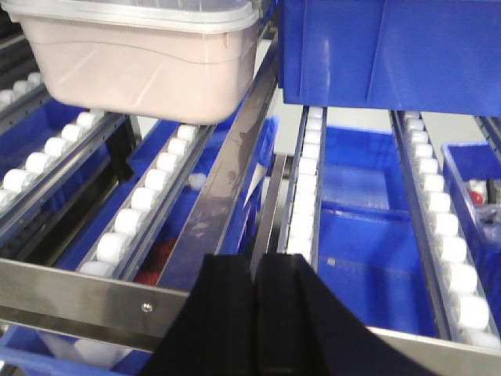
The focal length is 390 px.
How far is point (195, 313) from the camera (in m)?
0.08
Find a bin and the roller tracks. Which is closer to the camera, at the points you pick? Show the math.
Bin: at (140, 67), depth ≈ 47.8 cm
Roller tracks: at (306, 197), depth ≈ 42.8 cm
Comparison: 42.8 < 47.8
Closer: roller tracks
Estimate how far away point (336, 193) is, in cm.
131.6
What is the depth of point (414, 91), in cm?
56.2
